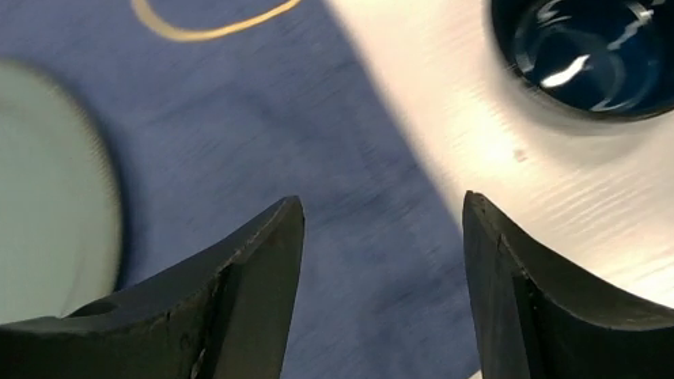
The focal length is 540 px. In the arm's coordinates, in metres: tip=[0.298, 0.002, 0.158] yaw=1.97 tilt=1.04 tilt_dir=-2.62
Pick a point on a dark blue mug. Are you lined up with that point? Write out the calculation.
Dark blue mug: pixel (617, 0)
Where the gripper would land, going straight down: (445, 215)
Gap right in the image ≈ 0.088 m
Gap up in the image ≈ 0.100 m
Image right, in the arm's axes = (cos(yaw), sin(yaw)) = (cos(1.97), sin(1.97)) = (-0.389, 0.921)
Image up, in the arm's axes = (-sin(yaw), cos(yaw)) = (-0.921, -0.389)
Move = gap right · image right + gap up · image up = 0.088 · (-0.389, 0.921) + 0.100 · (-0.921, -0.389) = (-0.126, 0.042) m
New position = tip + move = (0.298, 0.002) + (-0.126, 0.042) = (0.172, 0.044) m
Distance to move = √((-0.126)² + 0.042²) = 0.133 m
Lined up (within 0.02 m)? 0.133 ≥ 0.02, so no
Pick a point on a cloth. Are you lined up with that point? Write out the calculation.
Cloth: pixel (167, 68)
Where the gripper would land, going straight down: (445, 215)
Gap right in the image ≈ -0.160 m
Gap up in the image ≈ 0.086 m
Image right, in the arm's axes = (cos(yaw), sin(yaw)) = (cos(1.97), sin(1.97)) = (-0.389, 0.921)
Image up, in the arm's axes = (-sin(yaw), cos(yaw)) = (-0.921, -0.389)
Move = gap right · image right + gap up · image up = -0.160 · (-0.389, 0.921) + 0.086 · (-0.921, -0.389) = (-0.017, -0.181) m
New position = tip + move = (0.298, 0.002) + (-0.017, -0.181) = (0.281, -0.179) m
Distance to move = √((-0.017)² + (-0.181)²) = 0.182 m
Lined up (within 0.02 m)? 0.182 ≥ 0.02, so no
